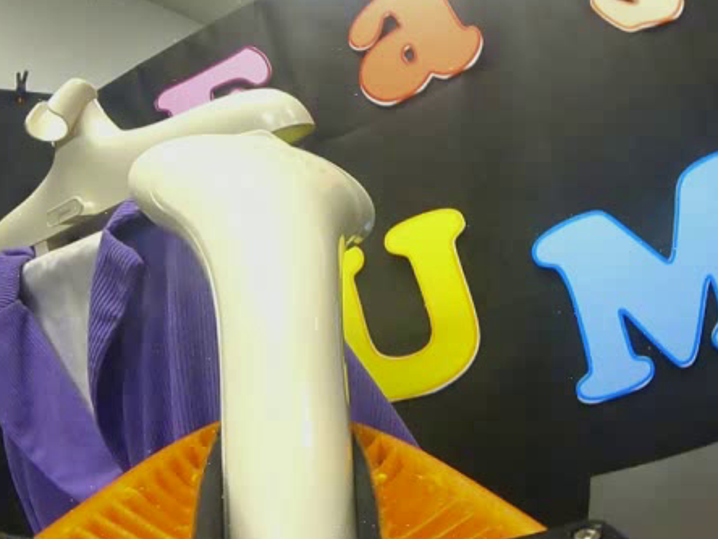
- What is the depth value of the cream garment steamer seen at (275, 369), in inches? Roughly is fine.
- Around 5 in.
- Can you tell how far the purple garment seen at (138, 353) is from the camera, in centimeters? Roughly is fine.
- I'd say 31 cm.
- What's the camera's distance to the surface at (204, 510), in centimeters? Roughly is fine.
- Estimated at 9 cm.
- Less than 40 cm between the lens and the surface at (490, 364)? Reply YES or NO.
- NO.
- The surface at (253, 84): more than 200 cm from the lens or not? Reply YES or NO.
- NO.
